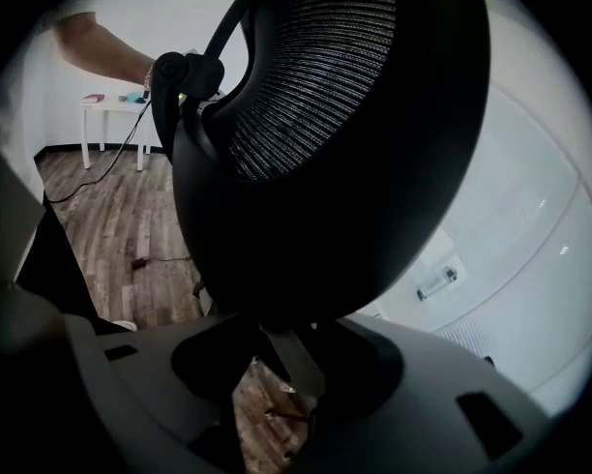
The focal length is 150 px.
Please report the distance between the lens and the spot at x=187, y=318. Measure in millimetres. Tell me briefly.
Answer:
Relative to the camera, the spot at x=187, y=318 sits at a depth of 750 mm.
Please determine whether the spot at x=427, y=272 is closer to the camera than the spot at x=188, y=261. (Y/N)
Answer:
Y
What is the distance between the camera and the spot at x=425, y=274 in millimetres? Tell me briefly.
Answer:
The range from the camera to the spot at x=425, y=274 is 715 mm.
